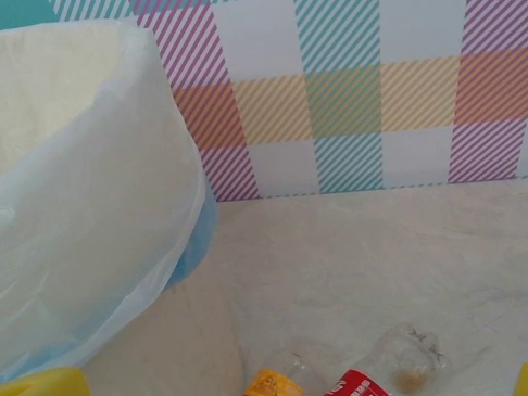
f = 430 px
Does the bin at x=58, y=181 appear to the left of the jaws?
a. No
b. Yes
b

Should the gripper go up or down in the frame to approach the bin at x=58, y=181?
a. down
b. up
b

